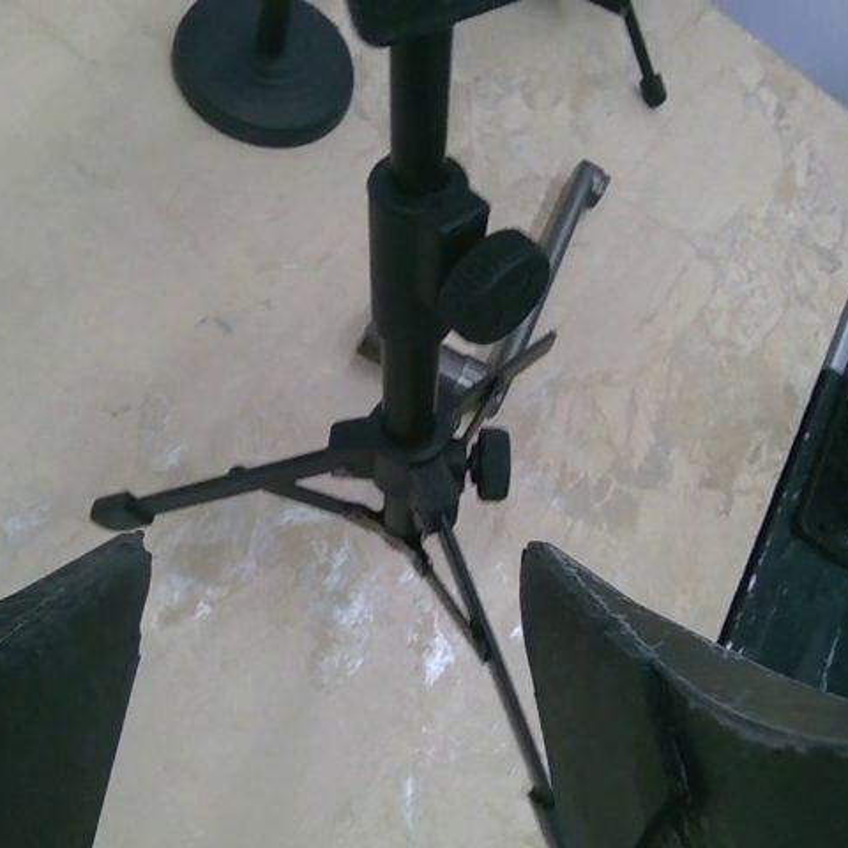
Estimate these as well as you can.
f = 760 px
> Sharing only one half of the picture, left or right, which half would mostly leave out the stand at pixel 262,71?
Right
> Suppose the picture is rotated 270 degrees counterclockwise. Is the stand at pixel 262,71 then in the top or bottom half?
Top
